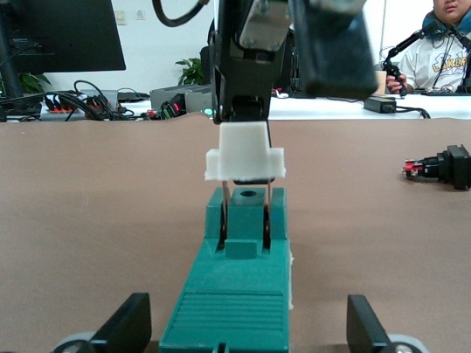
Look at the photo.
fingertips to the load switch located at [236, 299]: 0.039 m
